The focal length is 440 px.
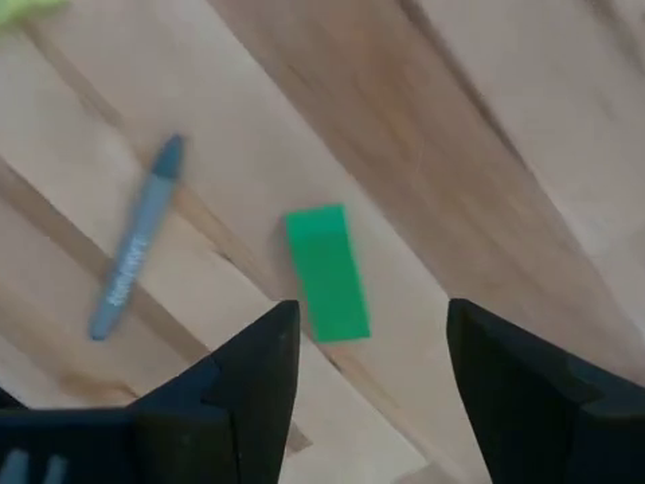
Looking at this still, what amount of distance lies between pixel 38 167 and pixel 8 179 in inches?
0.50

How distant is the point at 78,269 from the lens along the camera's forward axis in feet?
0.529

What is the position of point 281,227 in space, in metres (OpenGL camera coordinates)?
(-0.013, 0.005, -0.144)

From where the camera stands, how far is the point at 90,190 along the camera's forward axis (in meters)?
0.147

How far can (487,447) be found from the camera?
0.274 ft

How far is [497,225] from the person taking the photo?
0.135 metres

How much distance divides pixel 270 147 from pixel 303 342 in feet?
0.241

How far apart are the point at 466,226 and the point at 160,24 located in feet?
0.353

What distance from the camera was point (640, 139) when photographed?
0.119 metres

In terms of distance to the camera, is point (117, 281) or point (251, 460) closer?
point (251, 460)

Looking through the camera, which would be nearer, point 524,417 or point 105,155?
point 524,417

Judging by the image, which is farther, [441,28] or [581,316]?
[581,316]

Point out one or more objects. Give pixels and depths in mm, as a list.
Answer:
- grey crayon (136, 256): 155 mm
- green eraser (325, 273): 149 mm

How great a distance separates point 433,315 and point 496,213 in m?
0.042

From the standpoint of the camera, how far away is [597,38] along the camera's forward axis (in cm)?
11.0

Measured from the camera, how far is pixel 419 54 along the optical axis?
0.117 meters

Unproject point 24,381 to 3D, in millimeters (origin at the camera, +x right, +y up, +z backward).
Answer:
(-128, -60, -190)

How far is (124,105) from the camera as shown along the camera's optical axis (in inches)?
5.24
